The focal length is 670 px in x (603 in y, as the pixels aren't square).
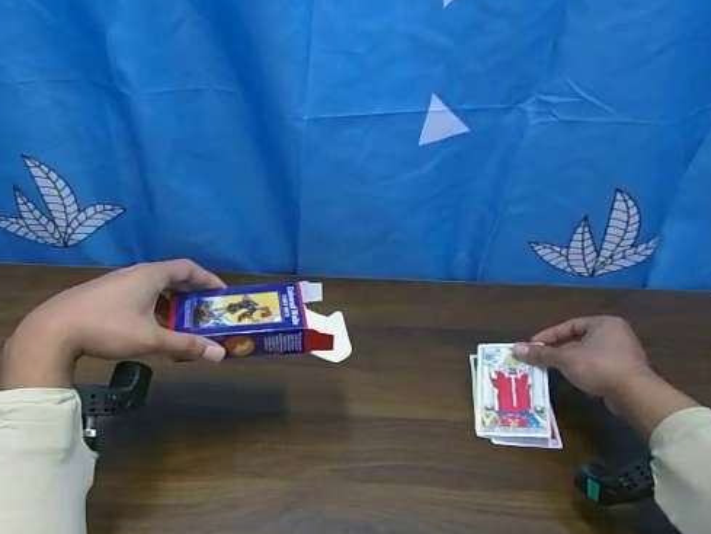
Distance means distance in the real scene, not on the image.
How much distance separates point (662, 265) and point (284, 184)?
1.406 ft

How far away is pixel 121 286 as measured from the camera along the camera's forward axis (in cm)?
44.8

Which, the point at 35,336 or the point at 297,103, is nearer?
the point at 35,336

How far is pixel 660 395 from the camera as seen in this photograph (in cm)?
50.8

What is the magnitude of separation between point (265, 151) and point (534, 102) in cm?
25.6

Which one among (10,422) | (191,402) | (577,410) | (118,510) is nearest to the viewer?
(10,422)

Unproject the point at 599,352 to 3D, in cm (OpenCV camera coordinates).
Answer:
(19.5, 7.7, 56.4)

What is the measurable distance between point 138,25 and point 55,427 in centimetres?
38.0

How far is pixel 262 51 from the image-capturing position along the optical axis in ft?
1.829

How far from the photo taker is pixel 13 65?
1.915 ft

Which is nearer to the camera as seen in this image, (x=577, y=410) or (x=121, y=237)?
(x=577, y=410)

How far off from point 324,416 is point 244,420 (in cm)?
7.1

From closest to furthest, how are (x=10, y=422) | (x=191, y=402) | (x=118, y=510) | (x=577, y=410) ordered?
(x=10, y=422)
(x=118, y=510)
(x=191, y=402)
(x=577, y=410)

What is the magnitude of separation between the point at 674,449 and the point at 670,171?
35.0cm

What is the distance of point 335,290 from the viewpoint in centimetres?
72.7

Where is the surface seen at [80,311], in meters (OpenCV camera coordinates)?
(-0.178, 0.032, 0.416)

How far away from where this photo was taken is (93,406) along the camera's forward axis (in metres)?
0.424

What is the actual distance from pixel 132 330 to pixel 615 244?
524 mm

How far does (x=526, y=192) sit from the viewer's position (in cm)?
69.8

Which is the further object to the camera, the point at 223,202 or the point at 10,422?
the point at 223,202

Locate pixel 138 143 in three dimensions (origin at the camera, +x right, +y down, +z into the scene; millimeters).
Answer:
(-210, -133, 629)

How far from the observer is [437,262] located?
760 millimetres

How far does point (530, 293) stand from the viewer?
77.8 centimetres
